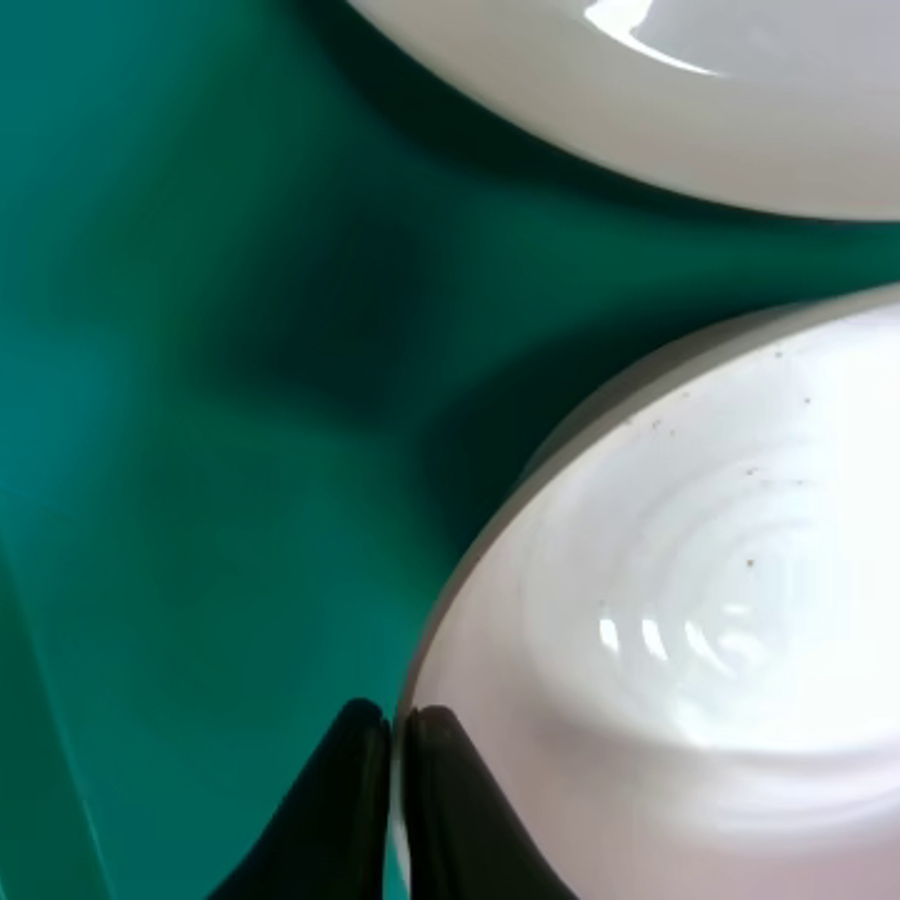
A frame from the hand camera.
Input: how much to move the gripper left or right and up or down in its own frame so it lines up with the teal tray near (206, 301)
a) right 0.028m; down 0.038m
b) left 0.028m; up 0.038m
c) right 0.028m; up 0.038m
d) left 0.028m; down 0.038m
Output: b
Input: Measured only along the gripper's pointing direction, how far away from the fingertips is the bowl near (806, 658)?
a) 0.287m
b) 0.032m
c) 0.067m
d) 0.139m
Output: b
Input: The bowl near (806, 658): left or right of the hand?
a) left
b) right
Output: b
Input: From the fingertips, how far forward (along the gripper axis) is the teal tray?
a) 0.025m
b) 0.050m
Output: b
